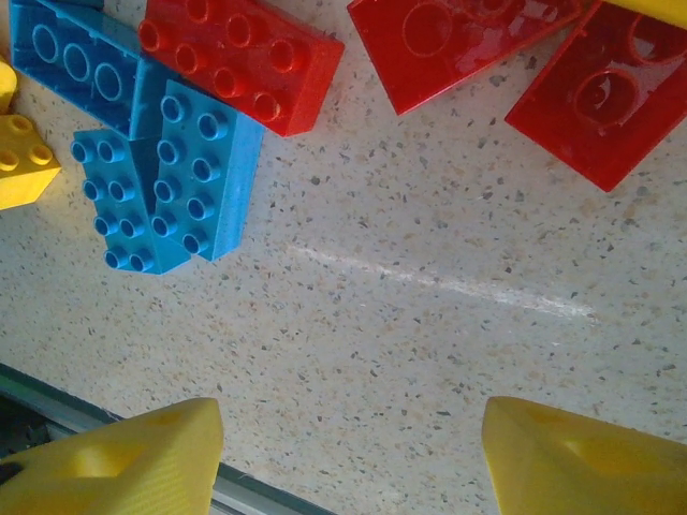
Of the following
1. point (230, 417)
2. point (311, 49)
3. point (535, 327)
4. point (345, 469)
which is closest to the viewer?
point (311, 49)

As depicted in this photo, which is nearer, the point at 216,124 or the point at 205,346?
the point at 216,124

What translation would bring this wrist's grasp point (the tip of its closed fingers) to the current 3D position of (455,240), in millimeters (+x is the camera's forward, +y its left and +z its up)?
(55, -37, 42)

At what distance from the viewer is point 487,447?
9.2 cm

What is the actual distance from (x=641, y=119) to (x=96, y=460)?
0.431 ft

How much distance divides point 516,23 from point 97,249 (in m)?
0.23

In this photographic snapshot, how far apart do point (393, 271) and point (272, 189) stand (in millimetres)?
59

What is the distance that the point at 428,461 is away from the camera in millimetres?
192

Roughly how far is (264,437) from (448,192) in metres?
0.17

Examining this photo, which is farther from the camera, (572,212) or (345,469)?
(345,469)

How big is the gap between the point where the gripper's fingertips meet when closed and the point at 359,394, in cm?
10.4

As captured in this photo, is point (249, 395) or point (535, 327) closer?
point (535, 327)

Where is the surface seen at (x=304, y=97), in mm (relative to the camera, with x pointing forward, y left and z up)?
(132, 13, 52)

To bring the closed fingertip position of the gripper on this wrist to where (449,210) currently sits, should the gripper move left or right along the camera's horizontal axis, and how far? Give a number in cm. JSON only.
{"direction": "right", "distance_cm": 3.4}

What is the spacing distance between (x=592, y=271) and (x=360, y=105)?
93mm

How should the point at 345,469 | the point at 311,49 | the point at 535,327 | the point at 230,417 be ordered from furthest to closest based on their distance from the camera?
the point at 230,417 → the point at 345,469 → the point at 535,327 → the point at 311,49

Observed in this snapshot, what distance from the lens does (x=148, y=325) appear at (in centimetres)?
23.7

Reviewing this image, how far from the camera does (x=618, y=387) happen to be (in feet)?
0.47

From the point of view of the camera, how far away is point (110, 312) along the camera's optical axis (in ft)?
0.81

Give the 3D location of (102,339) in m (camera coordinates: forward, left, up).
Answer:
(0.262, 0.153, -0.049)

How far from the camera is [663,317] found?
13.0 cm

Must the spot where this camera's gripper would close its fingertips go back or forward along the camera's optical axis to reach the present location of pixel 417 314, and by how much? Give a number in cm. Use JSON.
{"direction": "forward", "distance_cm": 7.2}

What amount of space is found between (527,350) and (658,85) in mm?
93

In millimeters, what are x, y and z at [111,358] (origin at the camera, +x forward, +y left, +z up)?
(266, 150, -62)

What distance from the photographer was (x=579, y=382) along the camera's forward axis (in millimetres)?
149

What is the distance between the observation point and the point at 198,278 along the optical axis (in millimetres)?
206

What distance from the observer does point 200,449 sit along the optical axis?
8.1 cm
